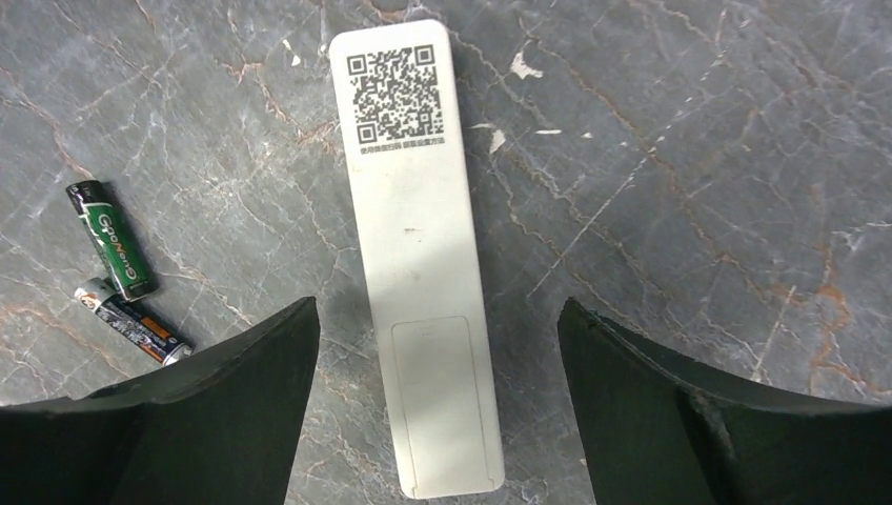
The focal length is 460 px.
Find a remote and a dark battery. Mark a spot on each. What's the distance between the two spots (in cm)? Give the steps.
Remote: pixel (391, 60), depth ≈ 13.0 cm
Dark battery: pixel (113, 239), depth ≈ 15.3 cm
Difference in the image plane ≈ 11.0 cm
Depth difference = 15.3 - 13.0 = 2.3 cm
Straight-line distance = √(difference in the image plane² + depth difference²) = √(11.0² + 2.3²) = 11.2 cm
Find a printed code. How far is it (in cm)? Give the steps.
Pixel: (398, 110)
Edges: (389, 51), (403, 148)
Apparent size = √((403 - 389)² + (148 - 51)²) = 98 px
True size ≈ 2.8 cm
Distance = focal length × true size / apparent size = 460 × 2.8 / 98 = 13.1 cm
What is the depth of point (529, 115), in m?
0.152
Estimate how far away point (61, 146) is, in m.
0.156
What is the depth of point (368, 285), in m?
0.140
